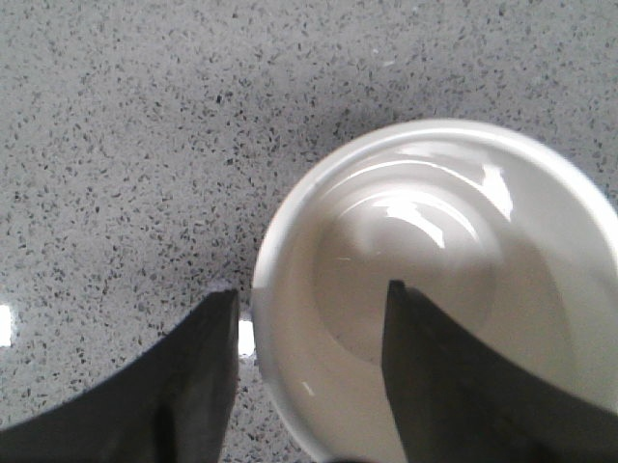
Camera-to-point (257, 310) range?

That's 0.119 metres.

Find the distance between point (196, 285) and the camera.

0.208 metres.

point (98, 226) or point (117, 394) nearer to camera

That would be point (117, 394).

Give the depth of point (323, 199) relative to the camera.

Estimated at 0.187 metres.

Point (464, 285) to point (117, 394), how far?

I get 0.150 metres.

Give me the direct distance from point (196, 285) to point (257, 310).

My estimate is 0.097 metres.

